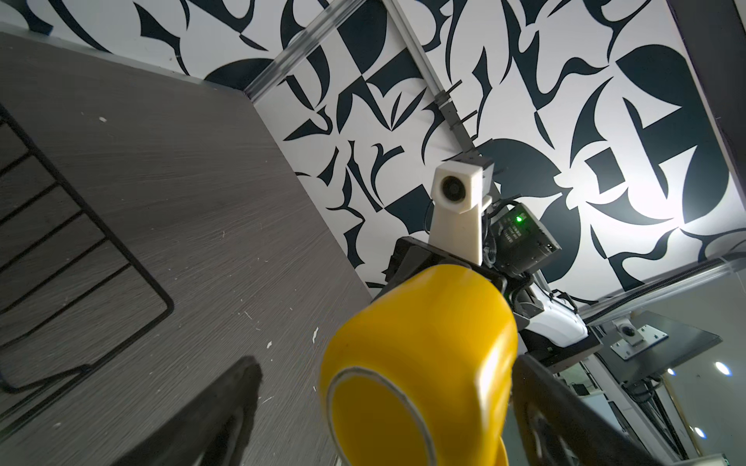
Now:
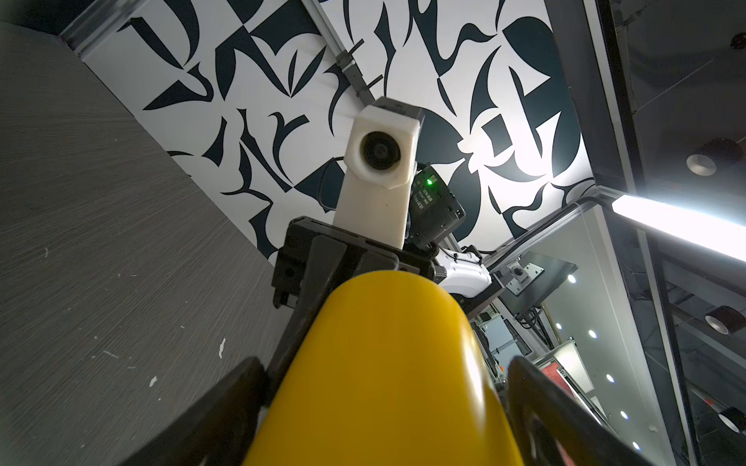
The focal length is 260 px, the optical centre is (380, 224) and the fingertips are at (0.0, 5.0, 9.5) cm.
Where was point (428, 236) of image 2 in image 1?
[518, 267]
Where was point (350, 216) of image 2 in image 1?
[439, 236]
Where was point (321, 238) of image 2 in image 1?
[415, 247]
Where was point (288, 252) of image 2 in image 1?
[396, 257]
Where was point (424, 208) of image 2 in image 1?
[513, 242]
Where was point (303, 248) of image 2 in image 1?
[403, 254]
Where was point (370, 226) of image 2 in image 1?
[453, 244]
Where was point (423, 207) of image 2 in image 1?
[512, 241]
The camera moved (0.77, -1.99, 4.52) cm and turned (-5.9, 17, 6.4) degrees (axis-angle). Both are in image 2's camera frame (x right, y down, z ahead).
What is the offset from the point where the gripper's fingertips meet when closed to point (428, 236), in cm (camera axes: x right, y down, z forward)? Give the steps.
In image 1: (518, 267)
Lens distortion: small, but non-square pixels can throw off triangulation
Estimated depth ≈ 23.4 cm
Right of the camera = (x − centre x) × depth / focal length = (428 − 380) × 23.4 / 260 = 4.3 cm
Down from the camera = (y − centre y) × depth / focal length = (236 − 224) × 23.4 / 260 = 1.1 cm
Offset = (right, down, depth) − fingertips = (4.3, 1.1, 23.4) − (0.0, 5.0, 9.5) = (4.3, -3.9, 13.9) cm
Between the fingers? no
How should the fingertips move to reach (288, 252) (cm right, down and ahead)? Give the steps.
In image 1: (396, 257)
Lens distortion: small
Without the rotation = (396, 257) rotated by (5.9, -17, -6.4) degrees = (320, 233)
Shift in x = 320 − 288 = 32 px
Pixels from centre = 320 − 380 = -60 px
Depth = (focal length × move right − pixels from centre × move ahead) / shift = (260 × 0.77 − (-60) × 4.52) / 32 = (200.2 − (-271.2)) / 32 = 471.4 / 32 = 14.7 cm
Right of the camera = (x − centre x) × depth / focal length = (288 − 380) × 14.7 / 260 = -5.2 cm
Down from the camera = (y − centre y) × depth / focal length = (252 − 224) × 14.7 / 260 = 1.6 cm
Offset = (right, down, depth) − fingertips = (-5.2, 1.6, 14.7) − (0.0, 5.0, 9.5) = (-5.2, -3.4, 5.2) cm
Between the fingers? no
